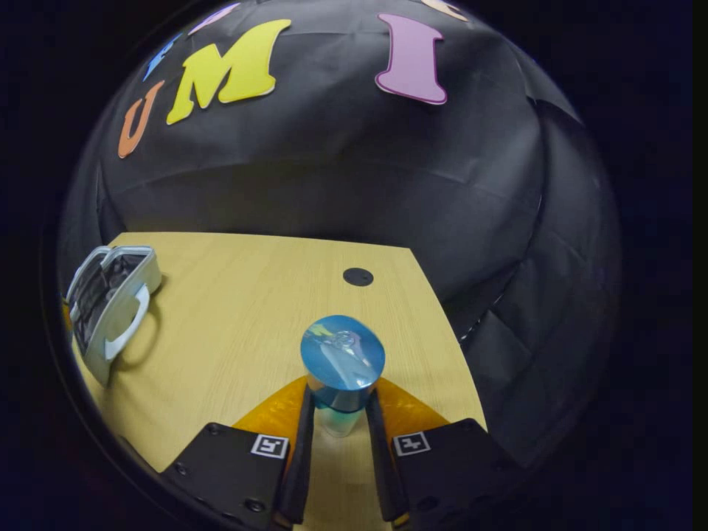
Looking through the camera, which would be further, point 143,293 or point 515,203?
point 515,203

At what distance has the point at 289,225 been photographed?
601mm

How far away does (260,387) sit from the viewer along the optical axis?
0.748ft

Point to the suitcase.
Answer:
(113, 310)

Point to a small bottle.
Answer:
(342, 361)

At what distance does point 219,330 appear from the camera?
11.60 inches

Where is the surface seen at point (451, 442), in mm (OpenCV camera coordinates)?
(39, 73, 61)

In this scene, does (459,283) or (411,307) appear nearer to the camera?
(411,307)

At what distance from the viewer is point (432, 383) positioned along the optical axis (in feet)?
0.86

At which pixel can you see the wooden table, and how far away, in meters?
(250, 310), 0.343 meters

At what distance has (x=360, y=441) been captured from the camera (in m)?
0.18

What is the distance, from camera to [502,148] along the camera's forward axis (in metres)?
0.51

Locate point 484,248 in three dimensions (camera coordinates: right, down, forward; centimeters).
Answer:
(41.4, -7.2, 69.1)

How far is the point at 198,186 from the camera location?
0.50 m

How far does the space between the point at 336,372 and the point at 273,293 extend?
1.078 feet

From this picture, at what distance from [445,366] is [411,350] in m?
0.06

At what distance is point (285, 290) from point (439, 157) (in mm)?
505

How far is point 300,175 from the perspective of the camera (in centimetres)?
53.5

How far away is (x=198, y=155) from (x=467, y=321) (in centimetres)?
112.7

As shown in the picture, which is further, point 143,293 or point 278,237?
point 278,237
